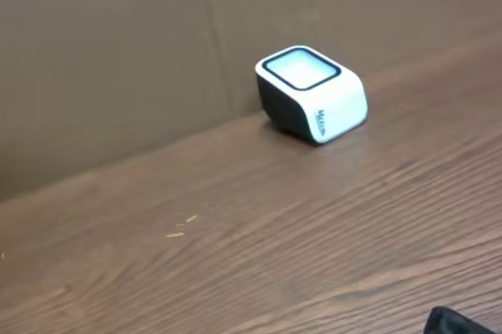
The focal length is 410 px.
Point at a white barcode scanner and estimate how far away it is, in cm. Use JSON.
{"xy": [311, 89], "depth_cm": 47.9}
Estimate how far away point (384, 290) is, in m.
0.29
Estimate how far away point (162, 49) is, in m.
0.57
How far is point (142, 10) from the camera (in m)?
0.54
